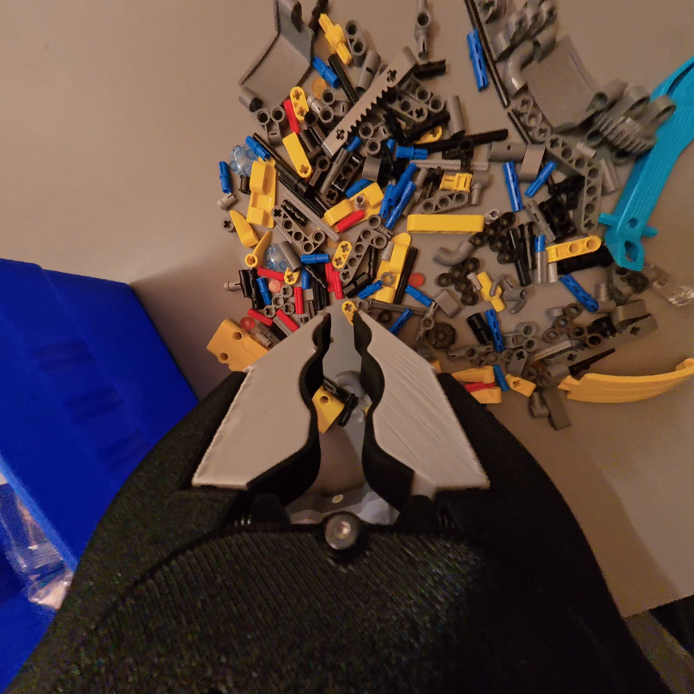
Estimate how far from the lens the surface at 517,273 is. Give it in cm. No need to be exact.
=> It's about 16 centimetres away.
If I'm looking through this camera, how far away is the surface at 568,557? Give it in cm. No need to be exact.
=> Roughly 5 centimetres.
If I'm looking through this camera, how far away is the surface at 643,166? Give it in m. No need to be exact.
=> Looks like 0.14 metres.
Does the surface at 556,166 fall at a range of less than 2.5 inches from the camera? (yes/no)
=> No
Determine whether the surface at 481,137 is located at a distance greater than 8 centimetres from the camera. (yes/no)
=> Yes
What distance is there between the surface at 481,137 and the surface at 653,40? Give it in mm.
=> Straight line: 85 millimetres.
